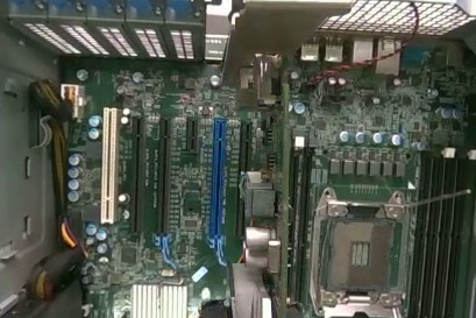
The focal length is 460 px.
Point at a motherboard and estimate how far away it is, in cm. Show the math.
Pixel: (343, 164)
Endpoints: (73, 218), (470, 202)
Size in pixels = sqrt((470 - 73)^2 + (218 - 202)^2) = 397 px
Actual size ≈ 31.3 cm
Depth = focal length * actual size / size in pixels = 460 * 31.3 / 397 = 36.3 cm
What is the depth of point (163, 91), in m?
0.351
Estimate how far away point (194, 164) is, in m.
0.356
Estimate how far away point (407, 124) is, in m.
0.360
